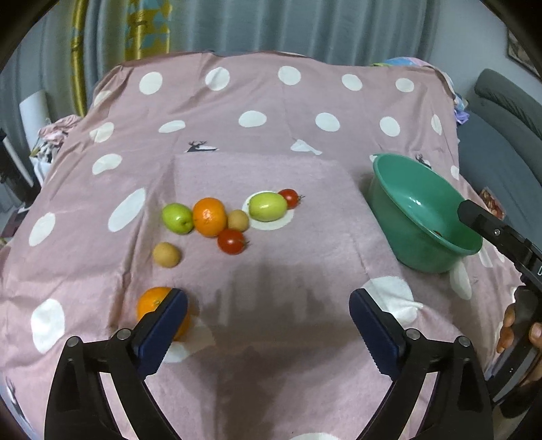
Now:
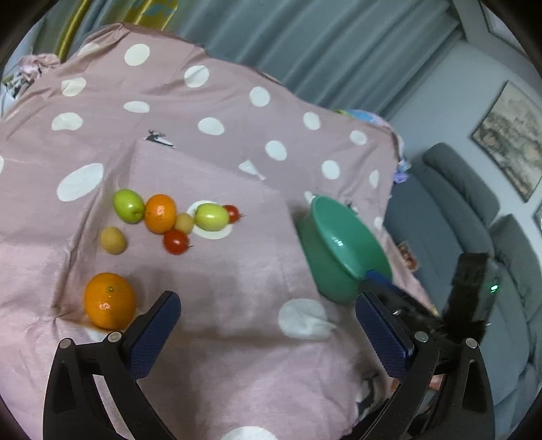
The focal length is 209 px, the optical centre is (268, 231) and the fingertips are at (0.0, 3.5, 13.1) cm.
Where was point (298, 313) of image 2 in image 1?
[379, 295]
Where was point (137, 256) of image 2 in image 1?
[194, 264]
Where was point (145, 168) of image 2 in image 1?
[189, 178]
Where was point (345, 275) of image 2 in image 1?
[428, 240]
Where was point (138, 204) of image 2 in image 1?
[185, 214]
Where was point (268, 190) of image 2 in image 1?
[326, 163]
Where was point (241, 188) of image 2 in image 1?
[295, 169]
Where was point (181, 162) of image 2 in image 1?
[225, 161]
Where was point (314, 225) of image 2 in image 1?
[381, 189]
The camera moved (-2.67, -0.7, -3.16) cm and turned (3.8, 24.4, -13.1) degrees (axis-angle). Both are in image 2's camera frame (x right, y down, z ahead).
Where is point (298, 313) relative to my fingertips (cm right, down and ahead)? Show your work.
Match in image 1: (379, 295)
Lens distortion: too large to triangulate
Estimated depth ≈ 23.3 cm
Right of the camera ≈ 3.6 cm
Down from the camera ≈ 9.8 cm
From the fingertips = (right, down, depth) − fingertips = (3.6, 9.8, 23.3) − (0.0, 3.5, 13.1) = (3.6, 6.3, 10.2) cm
Between the fingers? no
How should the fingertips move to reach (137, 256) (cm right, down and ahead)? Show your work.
Match in image 1: (194, 264)
Lens distortion: too large to triangulate
Estimated depth ≈ 18.4 cm
Right of the camera ≈ -13.6 cm
Down from the camera ≈ 2.6 cm
From the fingertips = (right, down, depth) − fingertips = (-13.6, 2.6, 18.4) − (0.0, 3.5, 13.1) = (-13.6, -0.9, 5.3) cm
Between the fingers? no
